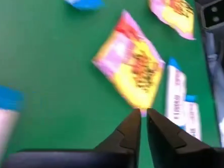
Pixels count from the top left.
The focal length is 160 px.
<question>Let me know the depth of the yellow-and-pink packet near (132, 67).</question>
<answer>15.2cm.</answer>
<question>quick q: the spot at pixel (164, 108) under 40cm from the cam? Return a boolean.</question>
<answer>True</answer>
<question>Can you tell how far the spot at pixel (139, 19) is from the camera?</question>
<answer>18.5cm.</answer>
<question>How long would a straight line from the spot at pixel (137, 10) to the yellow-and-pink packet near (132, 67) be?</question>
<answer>7.8cm.</answer>
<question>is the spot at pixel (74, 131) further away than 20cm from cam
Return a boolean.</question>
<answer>False</answer>
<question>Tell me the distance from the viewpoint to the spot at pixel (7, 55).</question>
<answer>10.5cm.</answer>
